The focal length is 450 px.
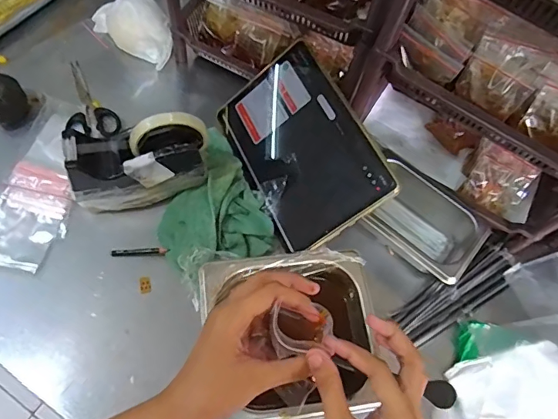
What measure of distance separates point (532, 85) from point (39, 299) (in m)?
0.61

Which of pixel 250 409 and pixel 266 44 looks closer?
pixel 250 409

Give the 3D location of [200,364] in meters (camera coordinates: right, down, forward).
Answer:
(-0.056, 0.111, 0.320)

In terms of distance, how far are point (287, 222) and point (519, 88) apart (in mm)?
303

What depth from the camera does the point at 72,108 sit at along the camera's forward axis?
25.57 inches

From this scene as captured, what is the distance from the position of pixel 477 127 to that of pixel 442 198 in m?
0.12

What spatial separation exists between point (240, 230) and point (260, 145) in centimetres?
12.8

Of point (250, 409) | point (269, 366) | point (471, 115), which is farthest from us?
point (471, 115)

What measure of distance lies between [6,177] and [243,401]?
45.7 centimetres

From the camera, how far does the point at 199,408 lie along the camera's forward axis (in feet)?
1.03

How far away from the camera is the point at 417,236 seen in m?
0.62

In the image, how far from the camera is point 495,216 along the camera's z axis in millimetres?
594

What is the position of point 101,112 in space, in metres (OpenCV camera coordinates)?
(-0.255, -0.140, 0.644)

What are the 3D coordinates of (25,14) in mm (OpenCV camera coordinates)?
(-398, -306, 704)

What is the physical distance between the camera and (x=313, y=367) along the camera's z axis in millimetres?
320

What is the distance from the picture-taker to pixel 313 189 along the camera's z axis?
571mm

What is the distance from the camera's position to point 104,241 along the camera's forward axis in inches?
22.29

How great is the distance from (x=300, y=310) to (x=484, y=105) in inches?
12.74

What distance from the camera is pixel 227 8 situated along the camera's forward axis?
2.246 ft

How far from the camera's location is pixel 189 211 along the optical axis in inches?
22.33

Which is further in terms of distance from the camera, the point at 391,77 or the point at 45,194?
the point at 45,194

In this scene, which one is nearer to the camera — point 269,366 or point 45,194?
point 269,366

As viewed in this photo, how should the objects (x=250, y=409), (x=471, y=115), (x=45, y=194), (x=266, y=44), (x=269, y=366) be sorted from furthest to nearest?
(x=266, y=44) > (x=45, y=194) > (x=471, y=115) > (x=250, y=409) > (x=269, y=366)
